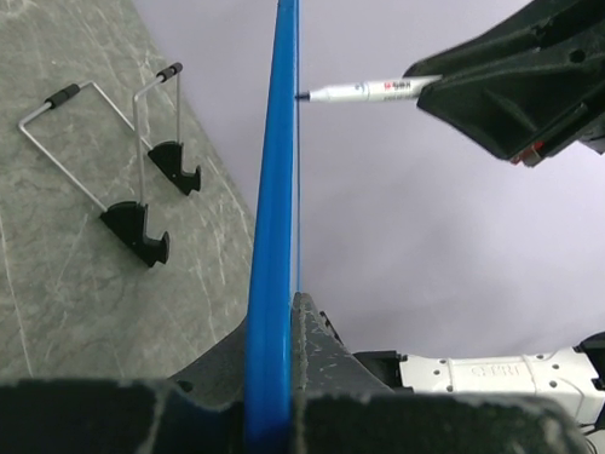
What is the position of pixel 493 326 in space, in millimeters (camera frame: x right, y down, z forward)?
(305, 159, 745)

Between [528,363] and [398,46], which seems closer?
[528,363]

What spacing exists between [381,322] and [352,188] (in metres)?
0.229

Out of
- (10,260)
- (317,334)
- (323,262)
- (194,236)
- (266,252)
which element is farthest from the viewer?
(323,262)

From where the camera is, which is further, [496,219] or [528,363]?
[496,219]

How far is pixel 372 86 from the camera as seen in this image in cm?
22.5

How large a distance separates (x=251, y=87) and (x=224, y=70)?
52mm

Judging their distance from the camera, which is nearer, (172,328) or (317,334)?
(317,334)

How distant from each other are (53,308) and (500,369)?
0.412 metres

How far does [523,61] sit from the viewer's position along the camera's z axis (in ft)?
0.767

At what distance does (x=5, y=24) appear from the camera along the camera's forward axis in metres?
0.463

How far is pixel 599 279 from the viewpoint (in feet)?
2.292

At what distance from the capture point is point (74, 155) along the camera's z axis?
0.459 metres

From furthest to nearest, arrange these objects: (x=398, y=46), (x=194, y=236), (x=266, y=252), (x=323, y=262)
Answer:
(x=323, y=262), (x=398, y=46), (x=194, y=236), (x=266, y=252)

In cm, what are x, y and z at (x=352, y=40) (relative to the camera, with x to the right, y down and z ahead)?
(7.6, -27.9, 71.8)

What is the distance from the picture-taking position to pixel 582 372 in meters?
0.452

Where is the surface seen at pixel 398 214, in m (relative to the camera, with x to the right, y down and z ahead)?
(0.152, -0.019, 0.746)

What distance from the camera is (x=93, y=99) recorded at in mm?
533

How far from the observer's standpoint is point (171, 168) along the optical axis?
58.3 cm

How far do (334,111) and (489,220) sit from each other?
0.291 meters

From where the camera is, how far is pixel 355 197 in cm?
75.7

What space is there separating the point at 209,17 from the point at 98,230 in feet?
1.532

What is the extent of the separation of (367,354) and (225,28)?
0.549 m
